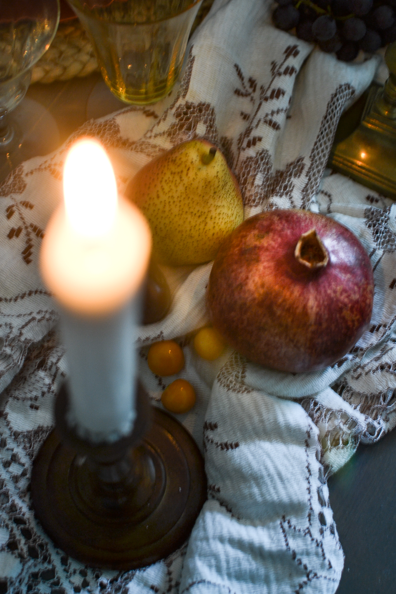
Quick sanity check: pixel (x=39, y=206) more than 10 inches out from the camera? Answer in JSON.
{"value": true}
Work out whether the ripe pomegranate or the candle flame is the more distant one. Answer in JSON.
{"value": "ripe pomegranate"}
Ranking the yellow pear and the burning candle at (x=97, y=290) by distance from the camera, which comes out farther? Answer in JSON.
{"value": "yellow pear"}
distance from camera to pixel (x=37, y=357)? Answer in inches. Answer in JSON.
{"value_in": 16.8}
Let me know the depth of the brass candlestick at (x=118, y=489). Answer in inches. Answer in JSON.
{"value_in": 13.7}
